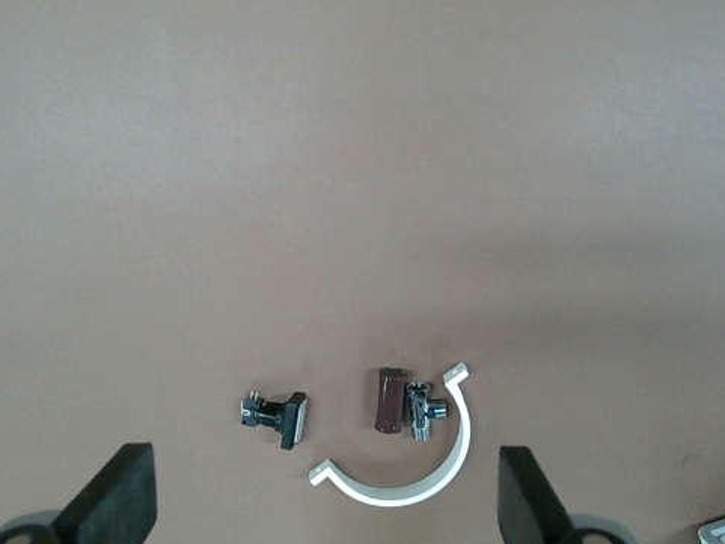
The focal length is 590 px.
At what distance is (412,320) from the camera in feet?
1.971

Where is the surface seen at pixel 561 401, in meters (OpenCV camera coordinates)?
(0.210, 0.137, 0.619)

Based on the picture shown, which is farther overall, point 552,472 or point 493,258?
point 552,472

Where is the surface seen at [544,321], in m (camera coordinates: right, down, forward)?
(0.188, 0.051, 0.604)

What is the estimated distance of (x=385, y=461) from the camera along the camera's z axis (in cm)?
62.5

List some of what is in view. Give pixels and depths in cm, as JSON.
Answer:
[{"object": "white curved clip", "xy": [397, 496], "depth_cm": 61.7}]

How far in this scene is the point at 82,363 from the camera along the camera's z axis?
600 millimetres

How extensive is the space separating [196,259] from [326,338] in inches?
6.01

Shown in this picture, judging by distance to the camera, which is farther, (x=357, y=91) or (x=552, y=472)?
(x=552, y=472)

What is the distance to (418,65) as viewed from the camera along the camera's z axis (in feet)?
1.836

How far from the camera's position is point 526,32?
0.557 m

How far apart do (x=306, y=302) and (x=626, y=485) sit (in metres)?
0.402

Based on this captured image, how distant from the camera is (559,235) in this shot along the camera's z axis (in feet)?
1.936

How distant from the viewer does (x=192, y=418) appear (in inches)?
24.12

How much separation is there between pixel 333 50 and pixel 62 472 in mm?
518

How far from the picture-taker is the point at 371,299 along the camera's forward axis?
1.957ft

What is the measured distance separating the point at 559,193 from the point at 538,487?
498mm
